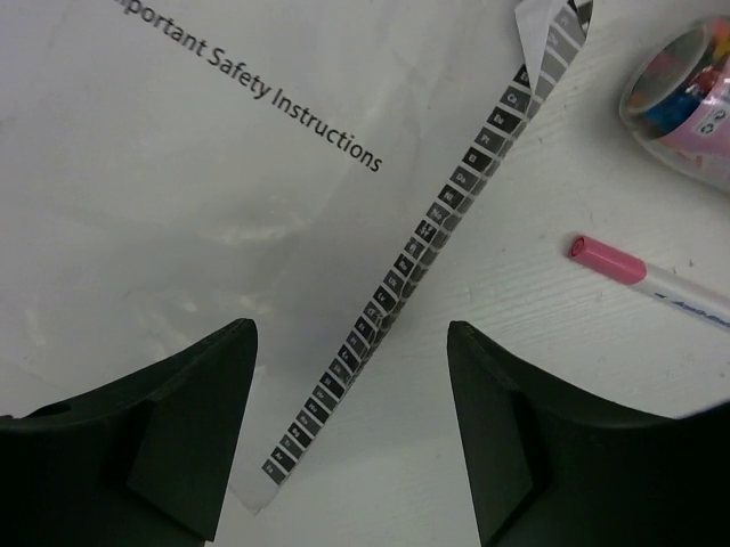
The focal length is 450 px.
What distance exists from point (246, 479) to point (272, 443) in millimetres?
24

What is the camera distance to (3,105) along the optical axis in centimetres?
18.7

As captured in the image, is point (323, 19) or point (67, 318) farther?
point (67, 318)

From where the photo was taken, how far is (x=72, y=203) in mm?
195

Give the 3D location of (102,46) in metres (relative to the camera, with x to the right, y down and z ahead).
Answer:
(-0.110, -0.096, 0.182)

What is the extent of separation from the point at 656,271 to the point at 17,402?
30.8 centimetres

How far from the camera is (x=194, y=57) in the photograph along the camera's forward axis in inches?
7.19

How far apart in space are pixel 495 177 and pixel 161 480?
16.5cm

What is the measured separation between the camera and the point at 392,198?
19.4 cm

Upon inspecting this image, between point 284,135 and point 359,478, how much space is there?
0.17 m

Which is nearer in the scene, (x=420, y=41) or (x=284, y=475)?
(x=420, y=41)

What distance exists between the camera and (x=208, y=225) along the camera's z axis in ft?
0.65

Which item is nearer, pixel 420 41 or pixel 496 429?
pixel 496 429

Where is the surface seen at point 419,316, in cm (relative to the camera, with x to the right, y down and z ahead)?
(2.3, 1.7, 20.4)

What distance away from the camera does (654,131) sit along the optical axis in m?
0.16

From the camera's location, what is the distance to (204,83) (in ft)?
0.61

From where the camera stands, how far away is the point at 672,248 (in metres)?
0.20

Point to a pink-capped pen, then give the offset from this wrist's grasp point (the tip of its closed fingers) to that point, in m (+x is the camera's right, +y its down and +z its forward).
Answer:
(639, 268), offset (0.125, -0.021, 0.044)
